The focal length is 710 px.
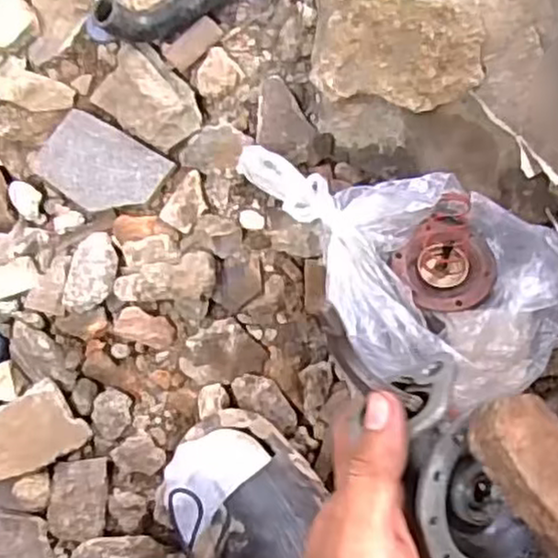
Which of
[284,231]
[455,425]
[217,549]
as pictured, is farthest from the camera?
[284,231]

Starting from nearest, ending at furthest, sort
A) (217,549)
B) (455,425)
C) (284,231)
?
(455,425), (217,549), (284,231)

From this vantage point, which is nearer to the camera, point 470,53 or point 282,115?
point 470,53

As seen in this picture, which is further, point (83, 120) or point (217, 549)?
point (83, 120)

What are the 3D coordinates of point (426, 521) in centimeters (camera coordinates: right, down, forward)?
(5.8, 9.7, 27.4)

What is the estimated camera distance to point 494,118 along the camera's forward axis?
1.753 ft

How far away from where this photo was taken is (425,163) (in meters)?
0.554

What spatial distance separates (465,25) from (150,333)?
0.337 meters

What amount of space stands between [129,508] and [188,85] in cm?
34.2

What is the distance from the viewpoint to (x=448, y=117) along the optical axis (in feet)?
1.811

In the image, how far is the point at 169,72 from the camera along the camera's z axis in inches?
23.39

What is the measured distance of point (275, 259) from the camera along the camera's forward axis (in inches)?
22.84

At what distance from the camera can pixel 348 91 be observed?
0.543 metres

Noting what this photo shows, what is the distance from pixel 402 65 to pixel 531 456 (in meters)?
0.348

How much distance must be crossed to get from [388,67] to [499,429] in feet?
1.128

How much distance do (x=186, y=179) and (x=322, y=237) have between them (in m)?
0.126

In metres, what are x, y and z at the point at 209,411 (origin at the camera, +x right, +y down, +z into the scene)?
(-0.053, 0.102, 0.550)

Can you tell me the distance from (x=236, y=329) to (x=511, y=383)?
0.218m

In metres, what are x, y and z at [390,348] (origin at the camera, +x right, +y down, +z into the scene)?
(0.081, 0.051, 0.512)

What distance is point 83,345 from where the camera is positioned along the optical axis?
1.964ft

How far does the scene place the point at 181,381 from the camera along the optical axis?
22.90 inches

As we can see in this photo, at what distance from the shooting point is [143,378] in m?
0.580

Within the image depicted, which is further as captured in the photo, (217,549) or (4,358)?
(4,358)
